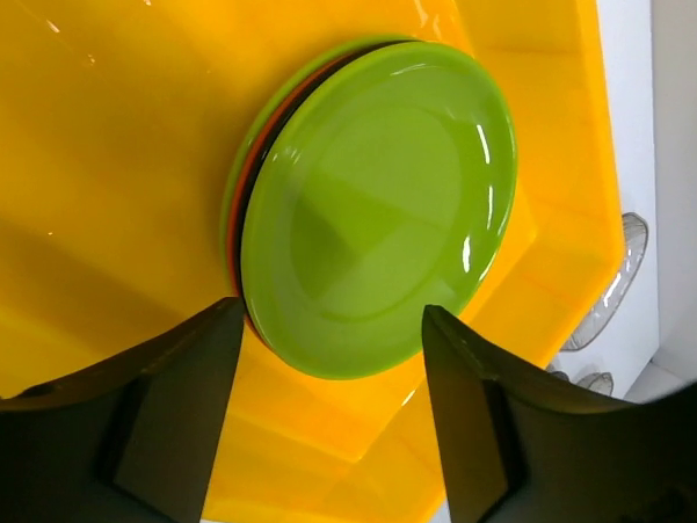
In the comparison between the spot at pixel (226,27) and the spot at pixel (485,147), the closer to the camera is the spot at pixel (226,27).
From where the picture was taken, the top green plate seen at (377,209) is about 19.9cm away.
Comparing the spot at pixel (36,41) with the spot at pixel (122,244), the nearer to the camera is the spot at pixel (36,41).
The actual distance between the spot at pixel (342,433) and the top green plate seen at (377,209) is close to 16.8cm.
